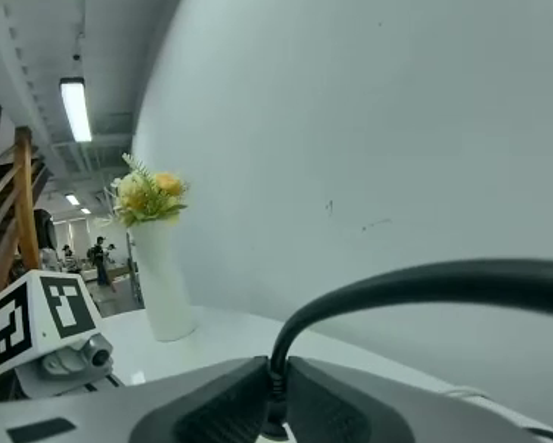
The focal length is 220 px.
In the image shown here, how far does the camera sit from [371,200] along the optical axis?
28.9 centimetres

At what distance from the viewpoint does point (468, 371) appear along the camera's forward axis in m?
0.180

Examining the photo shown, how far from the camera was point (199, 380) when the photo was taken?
0.071 metres

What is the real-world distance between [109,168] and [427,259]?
4479 millimetres

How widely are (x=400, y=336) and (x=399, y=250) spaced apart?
4.73 inches

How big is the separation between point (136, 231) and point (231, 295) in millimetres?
384

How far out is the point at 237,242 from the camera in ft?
1.952

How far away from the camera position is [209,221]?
2.425 feet

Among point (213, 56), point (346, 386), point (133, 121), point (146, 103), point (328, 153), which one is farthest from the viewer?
point (133, 121)

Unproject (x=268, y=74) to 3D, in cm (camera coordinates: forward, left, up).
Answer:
(42.6, 1.6, 30.6)

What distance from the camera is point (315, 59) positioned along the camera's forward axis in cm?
33.1

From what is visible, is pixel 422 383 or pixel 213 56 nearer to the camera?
pixel 422 383

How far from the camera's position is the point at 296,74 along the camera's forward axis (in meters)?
0.368

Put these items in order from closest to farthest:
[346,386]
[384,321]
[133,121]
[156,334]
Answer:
[346,386] → [384,321] → [156,334] → [133,121]

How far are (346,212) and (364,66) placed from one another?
0.686ft

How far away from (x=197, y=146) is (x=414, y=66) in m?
0.706

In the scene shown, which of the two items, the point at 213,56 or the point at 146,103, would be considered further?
the point at 146,103

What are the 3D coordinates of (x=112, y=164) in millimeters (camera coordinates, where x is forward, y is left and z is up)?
(3271, 2767, 1041)

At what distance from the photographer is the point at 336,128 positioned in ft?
1.054

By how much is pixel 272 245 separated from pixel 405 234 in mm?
276

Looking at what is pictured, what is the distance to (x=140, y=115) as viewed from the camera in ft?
6.311

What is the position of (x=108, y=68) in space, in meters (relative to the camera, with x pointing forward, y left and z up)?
(1.639, 1.583, 1.515)

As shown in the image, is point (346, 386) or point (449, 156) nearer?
point (346, 386)
